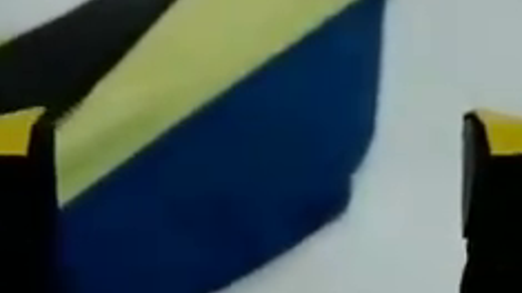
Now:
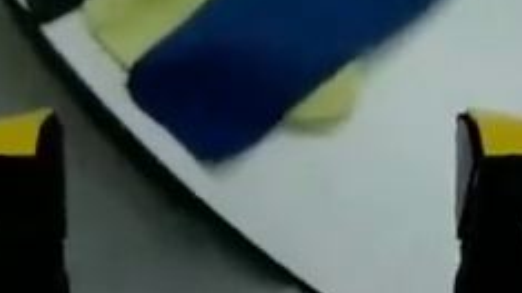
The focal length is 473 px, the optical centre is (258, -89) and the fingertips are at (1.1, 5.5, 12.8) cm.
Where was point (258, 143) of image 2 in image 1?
out of view
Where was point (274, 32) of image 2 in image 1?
[123, 256]
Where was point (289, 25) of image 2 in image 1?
[140, 252]
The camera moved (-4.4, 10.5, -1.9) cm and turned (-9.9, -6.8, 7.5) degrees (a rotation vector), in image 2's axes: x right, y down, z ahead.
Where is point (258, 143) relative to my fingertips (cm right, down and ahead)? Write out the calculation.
Match in image 1: out of view, so can't triangulate
Estimated depth ≈ 24.6 cm
Right of the camera ≈ 0.0 cm
Down from the camera ≈ 13.2 cm
From the fingertips = (right, down, depth) − fingertips = (0.0, 13.2, 24.6) − (1.1, 5.5, 12.8) = (-1.1, 7.7, 11.8) cm
Between the fingers? no
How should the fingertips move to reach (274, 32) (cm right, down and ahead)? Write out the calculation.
Match in image 1: (123, 256)
Lens distortion: too large to triangulate
Estimated depth ≈ 26.8 cm
Right of the camera = (x − centre x) × depth / focal length = (274 − 258) × 26.8 / 473 = 0.9 cm
Down from the camera = (y − centre y) × depth / focal length = (32 − (-89)) × 26.8 / 473 = 6.9 cm
From the fingertips = (right, down, depth) − fingertips = (0.9, 6.9, 26.8) − (1.1, 5.5, 12.8) = (-0.2, 1.4, 14.0) cm
Between the fingers? no
